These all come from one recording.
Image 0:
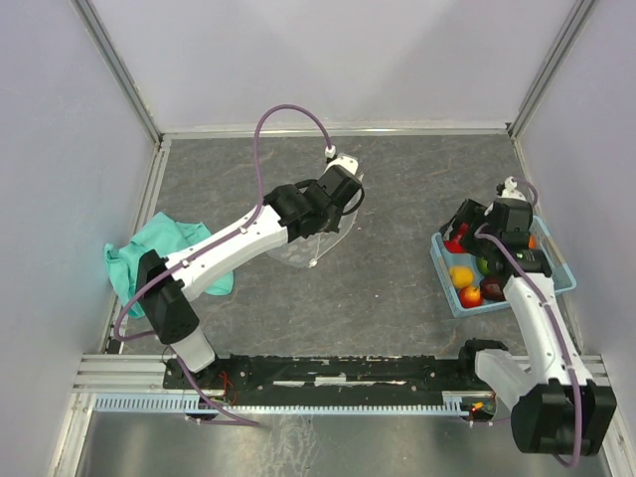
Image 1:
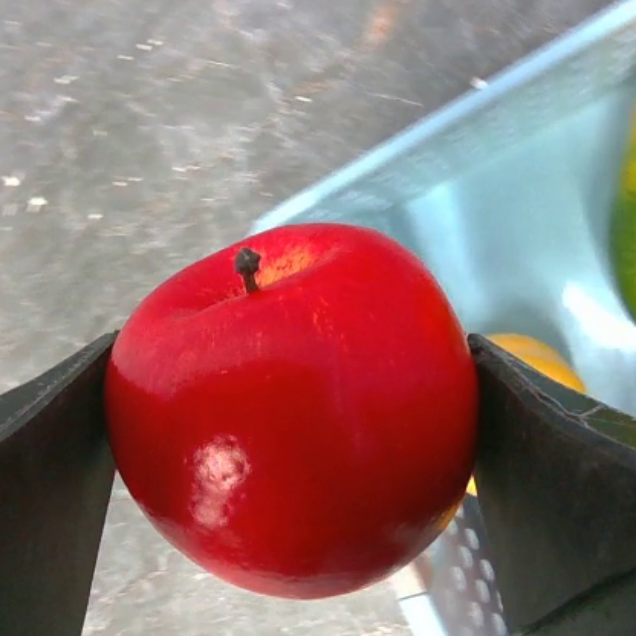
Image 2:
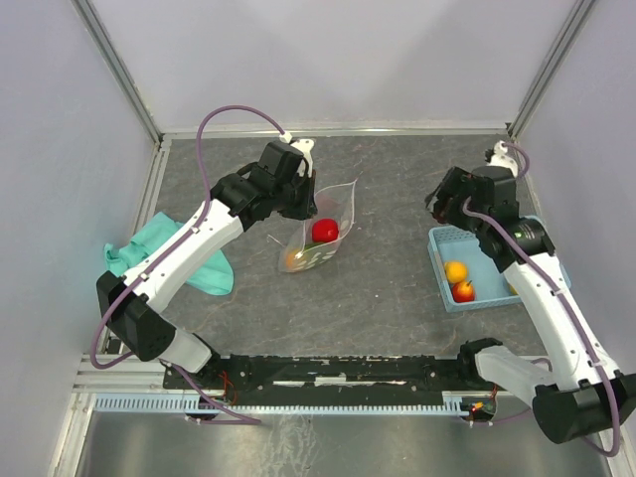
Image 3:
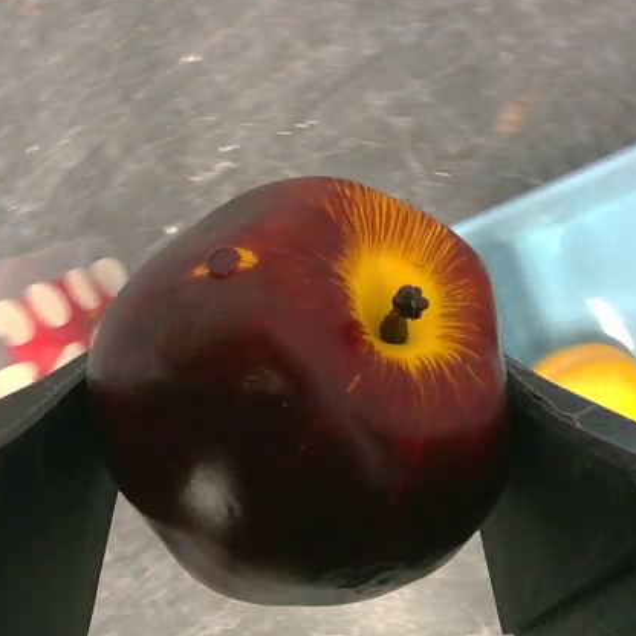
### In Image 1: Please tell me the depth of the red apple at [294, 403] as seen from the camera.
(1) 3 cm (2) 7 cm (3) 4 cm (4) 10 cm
4

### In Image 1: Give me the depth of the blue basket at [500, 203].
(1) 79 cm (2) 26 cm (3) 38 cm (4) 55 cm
2

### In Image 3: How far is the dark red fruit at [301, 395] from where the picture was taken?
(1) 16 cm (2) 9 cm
2

